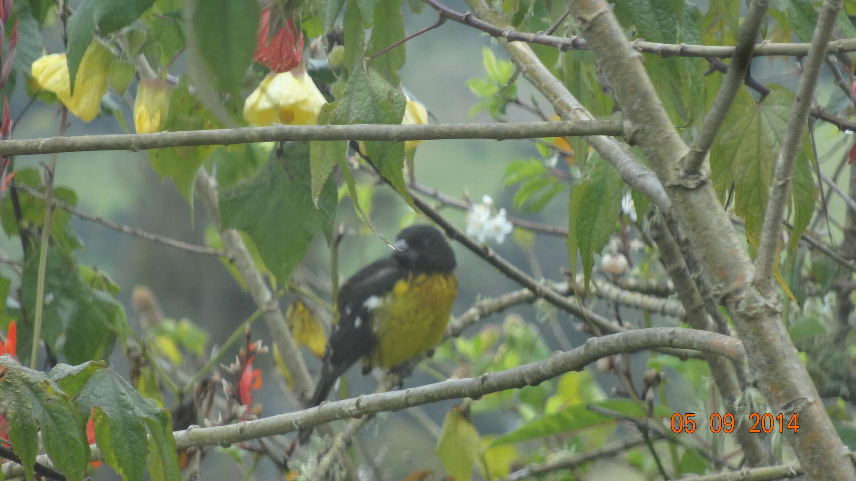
the green leaf near x=576, y=419 to the yellow bell flower near x=83, y=81 dist (inches) = 20
the yellow bell flower near x=83, y=81 - width (inches) = 2
deeper of the green leaf near x=576, y=419 and the yellow bell flower near x=83, y=81 = green leaf
the thin twig near x=45, y=248 length (inches) = 7
